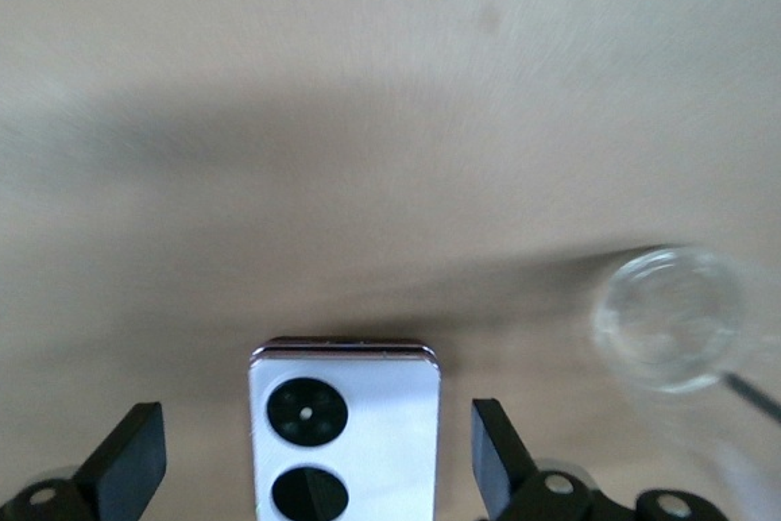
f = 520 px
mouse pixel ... Mouse not found.
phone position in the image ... (343, 460)
